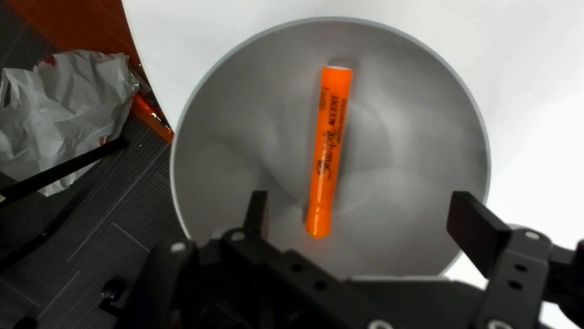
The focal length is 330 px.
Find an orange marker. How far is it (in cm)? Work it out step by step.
Position in the image: (330, 151)
Endpoints: (319, 238), (338, 67)
Size in pixels = sqrt((338 - 319)^2 + (238 - 67)^2) = 172 px
Actual size ≈ 11.7 cm
Distance = focal length * actual size / size in pixels = 330 * 11.7 / 172 = 22.4 cm
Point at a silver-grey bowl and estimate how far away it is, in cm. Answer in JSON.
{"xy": [411, 136], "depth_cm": 22.2}
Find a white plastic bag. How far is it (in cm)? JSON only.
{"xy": [68, 109], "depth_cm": 75.5}
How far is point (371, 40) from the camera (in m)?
0.17
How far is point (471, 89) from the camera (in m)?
0.22
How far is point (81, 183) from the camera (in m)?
1.07
